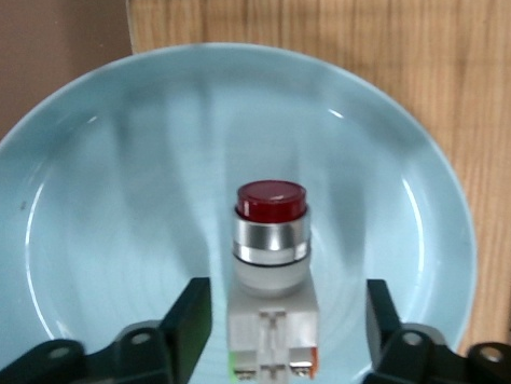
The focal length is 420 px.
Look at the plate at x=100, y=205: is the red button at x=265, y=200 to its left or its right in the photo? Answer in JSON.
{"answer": "right"}
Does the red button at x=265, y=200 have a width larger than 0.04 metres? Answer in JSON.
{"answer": false}
